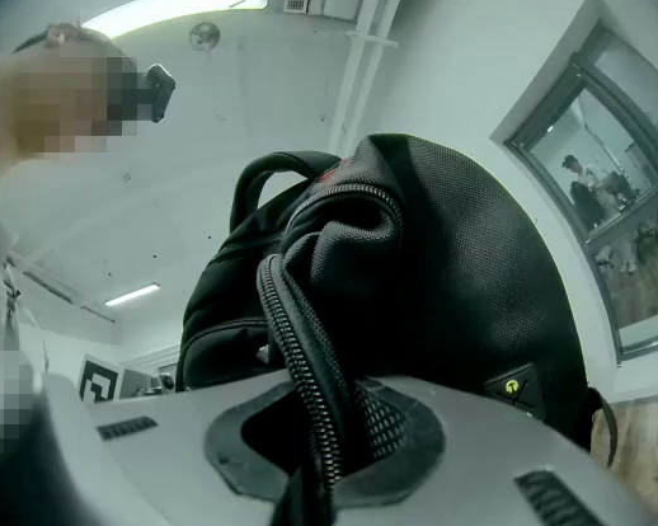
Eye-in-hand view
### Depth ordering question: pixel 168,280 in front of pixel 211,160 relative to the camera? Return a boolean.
False

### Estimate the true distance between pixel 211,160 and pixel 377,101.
6.3 ft

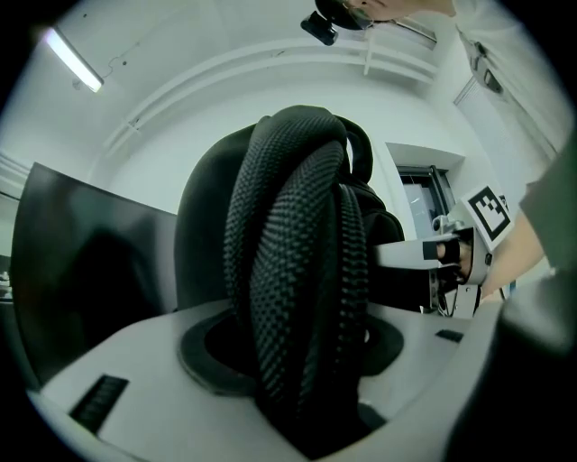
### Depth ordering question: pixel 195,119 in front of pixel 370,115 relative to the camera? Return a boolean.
False

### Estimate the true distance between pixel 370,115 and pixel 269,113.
2.9 ft

